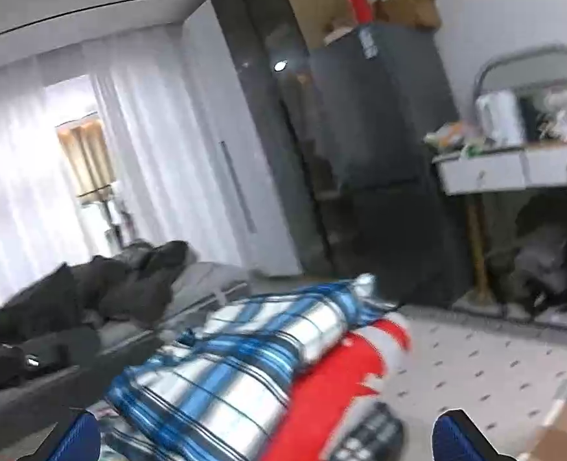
Give a pixel on a plaid shirt, and its distance along the optical axis in m. (Use "n/a" if it's out of view.) (231,385), 0.3 m
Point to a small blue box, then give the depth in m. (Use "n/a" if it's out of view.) n/a
does the surface at (181,154) sit further than 1 m away from the lens yes
